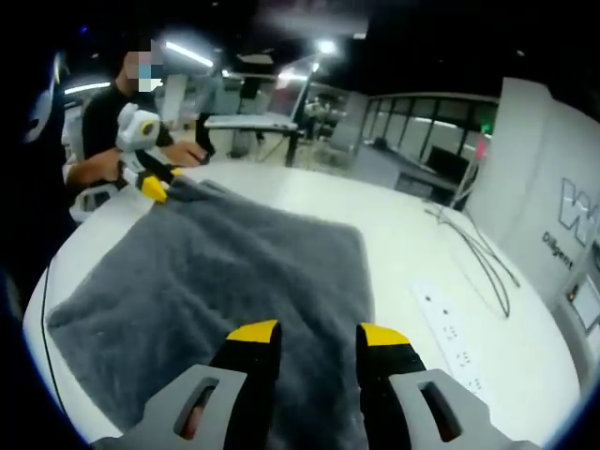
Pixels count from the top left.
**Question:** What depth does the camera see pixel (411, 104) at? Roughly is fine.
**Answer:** ~3.67 metres

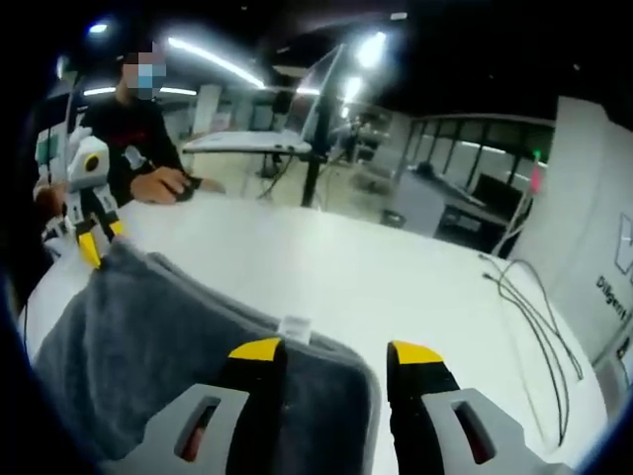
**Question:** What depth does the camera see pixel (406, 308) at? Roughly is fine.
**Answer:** ~0.25 metres

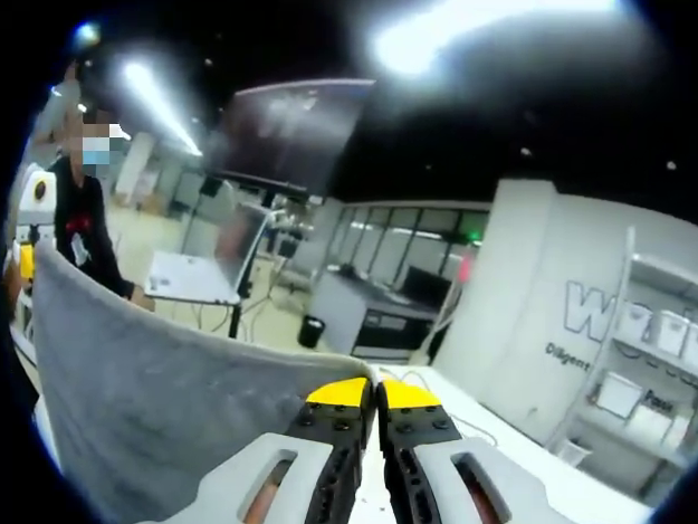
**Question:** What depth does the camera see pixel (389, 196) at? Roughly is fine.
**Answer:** ~5.11 metres

